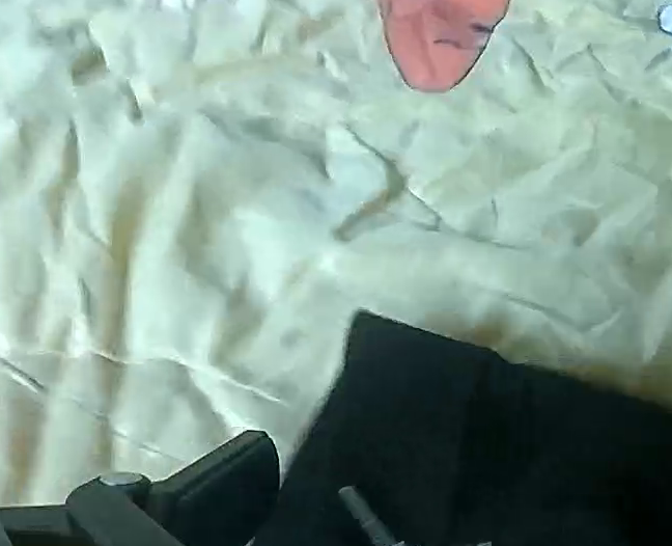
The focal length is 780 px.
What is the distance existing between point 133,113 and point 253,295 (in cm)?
11.0

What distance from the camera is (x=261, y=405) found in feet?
0.742

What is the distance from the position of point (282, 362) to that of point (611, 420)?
0.100 metres

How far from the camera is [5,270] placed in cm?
25.4

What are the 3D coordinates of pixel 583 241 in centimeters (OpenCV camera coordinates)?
(9.0, -1.2, 27.3)

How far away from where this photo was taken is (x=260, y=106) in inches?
12.54

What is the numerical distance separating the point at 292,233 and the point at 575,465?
4.99 inches

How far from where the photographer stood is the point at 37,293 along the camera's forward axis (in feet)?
0.813

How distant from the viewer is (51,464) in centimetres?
20.9

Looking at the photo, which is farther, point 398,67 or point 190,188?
point 398,67

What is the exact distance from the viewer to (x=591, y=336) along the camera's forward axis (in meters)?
0.243

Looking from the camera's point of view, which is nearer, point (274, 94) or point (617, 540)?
point (617, 540)

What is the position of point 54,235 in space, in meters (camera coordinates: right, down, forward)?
(-0.102, -0.013, 0.265)

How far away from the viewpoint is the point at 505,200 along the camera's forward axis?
28.6 centimetres

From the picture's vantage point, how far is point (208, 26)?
0.359 m

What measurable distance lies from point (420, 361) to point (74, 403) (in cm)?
10.6

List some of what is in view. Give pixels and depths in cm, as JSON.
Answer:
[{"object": "yellow bedspread", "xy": [111, 105], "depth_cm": 31.3}]

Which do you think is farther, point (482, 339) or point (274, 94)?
point (274, 94)
